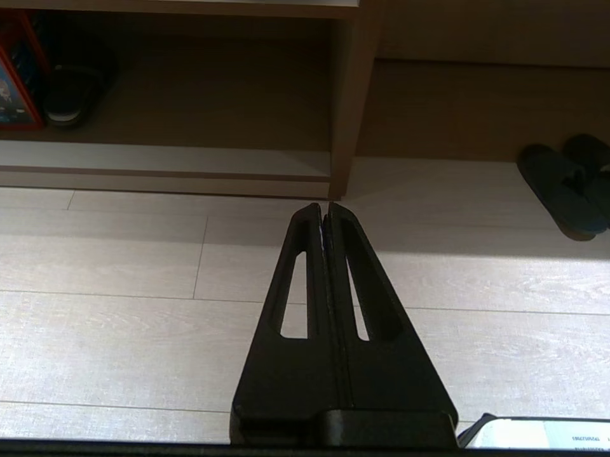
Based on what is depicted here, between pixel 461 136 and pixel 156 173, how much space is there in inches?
29.22

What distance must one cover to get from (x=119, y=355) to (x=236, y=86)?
674 millimetres

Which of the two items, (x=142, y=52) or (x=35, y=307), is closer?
(x=35, y=307)

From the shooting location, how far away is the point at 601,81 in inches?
47.26

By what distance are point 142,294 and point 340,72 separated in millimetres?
561

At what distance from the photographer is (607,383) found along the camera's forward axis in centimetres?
72.6

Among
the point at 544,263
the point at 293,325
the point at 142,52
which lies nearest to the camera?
the point at 293,325

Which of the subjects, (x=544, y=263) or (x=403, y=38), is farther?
(x=403, y=38)

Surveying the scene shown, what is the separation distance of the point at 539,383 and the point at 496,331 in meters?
0.106

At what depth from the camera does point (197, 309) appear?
76.6 centimetres

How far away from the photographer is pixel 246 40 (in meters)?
1.133

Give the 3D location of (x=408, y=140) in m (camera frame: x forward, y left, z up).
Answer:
(1.042, -0.256, 0.220)

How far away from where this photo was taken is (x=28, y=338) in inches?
28.28

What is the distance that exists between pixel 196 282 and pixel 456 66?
3.167 feet

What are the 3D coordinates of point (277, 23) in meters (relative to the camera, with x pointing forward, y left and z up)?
(1.064, 0.071, 0.528)

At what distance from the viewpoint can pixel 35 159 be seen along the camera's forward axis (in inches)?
33.52

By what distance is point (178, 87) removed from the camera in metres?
1.008

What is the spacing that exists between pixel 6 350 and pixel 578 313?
105.4 cm

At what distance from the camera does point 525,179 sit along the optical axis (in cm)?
98.5

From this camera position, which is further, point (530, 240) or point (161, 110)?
point (161, 110)

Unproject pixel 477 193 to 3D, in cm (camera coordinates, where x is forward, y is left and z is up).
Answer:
(95.7, -39.1, 7.9)

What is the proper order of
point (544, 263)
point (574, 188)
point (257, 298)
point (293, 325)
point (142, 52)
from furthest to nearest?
point (142, 52)
point (574, 188)
point (544, 263)
point (257, 298)
point (293, 325)

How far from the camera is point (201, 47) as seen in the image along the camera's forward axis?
111.0cm
